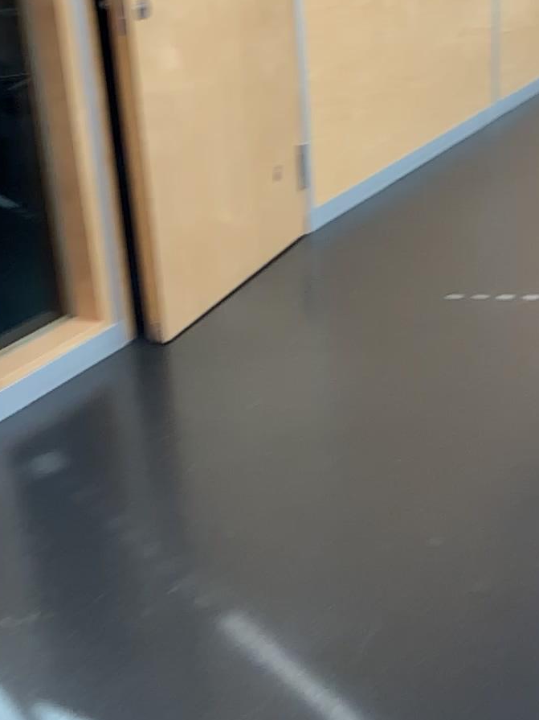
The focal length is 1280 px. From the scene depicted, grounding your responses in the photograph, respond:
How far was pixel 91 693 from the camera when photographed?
2384 mm

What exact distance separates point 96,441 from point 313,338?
77 cm

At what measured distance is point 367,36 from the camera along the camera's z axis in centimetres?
469

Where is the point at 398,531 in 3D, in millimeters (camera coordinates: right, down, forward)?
(279, 369, 2789)

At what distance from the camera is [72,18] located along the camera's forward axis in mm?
3391

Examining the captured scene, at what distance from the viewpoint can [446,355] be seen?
3543 millimetres

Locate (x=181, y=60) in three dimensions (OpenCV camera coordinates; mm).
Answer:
(-255, -862, 3689)

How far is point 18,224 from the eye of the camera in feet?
11.5

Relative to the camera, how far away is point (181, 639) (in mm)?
2511

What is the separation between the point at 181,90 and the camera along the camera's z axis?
146 inches

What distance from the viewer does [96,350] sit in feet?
12.1

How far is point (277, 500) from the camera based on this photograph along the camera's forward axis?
2.94m

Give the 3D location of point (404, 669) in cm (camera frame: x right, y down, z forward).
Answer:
(25, 57, 237)
